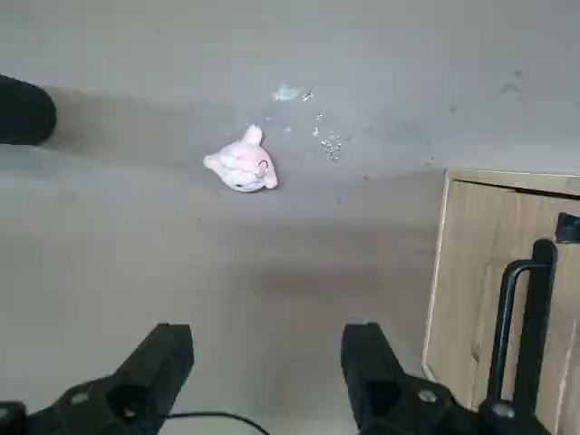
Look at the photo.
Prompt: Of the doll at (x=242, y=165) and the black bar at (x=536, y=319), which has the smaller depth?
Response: black bar

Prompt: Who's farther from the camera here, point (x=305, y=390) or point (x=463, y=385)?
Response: point (x=305, y=390)

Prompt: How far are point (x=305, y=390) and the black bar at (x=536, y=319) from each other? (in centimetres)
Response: 41.7

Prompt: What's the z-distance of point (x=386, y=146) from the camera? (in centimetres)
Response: 54.6

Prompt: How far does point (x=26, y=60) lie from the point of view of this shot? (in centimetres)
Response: 54.0

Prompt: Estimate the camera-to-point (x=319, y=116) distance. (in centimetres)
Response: 54.2

